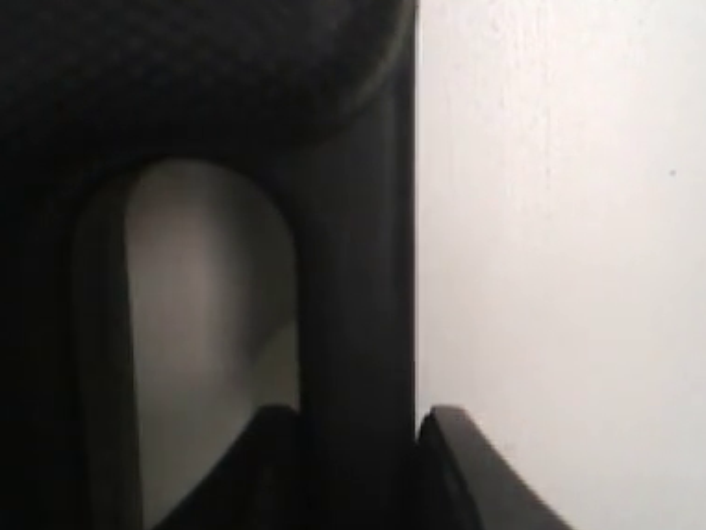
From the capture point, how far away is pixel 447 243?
14.4 centimetres

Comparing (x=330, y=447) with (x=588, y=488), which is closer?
(x=330, y=447)

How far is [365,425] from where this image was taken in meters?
0.10

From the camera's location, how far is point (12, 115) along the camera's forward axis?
8.8cm

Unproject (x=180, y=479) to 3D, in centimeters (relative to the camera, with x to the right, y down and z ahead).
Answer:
(-2.8, 3.5, 14.8)

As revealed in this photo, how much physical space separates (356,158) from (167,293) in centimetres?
5.6

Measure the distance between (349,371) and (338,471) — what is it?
0.01 metres

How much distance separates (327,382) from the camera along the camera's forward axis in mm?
103

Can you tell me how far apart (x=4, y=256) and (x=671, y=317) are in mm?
102

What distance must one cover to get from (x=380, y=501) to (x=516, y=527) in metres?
0.03

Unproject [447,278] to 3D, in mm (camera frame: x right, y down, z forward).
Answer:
(15, 2, 146)

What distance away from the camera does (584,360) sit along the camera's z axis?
0.15 metres

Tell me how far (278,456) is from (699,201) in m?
0.08

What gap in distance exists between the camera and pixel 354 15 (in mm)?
89

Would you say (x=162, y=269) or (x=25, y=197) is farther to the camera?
(x=162, y=269)

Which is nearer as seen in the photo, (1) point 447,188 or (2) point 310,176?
(2) point 310,176

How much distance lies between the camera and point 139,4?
86 mm

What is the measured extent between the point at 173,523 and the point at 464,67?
0.08 m

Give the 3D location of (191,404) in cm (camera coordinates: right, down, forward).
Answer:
(-2.6, 2.2, 14.6)

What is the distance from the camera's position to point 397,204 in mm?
100

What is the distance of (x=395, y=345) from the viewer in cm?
10.3
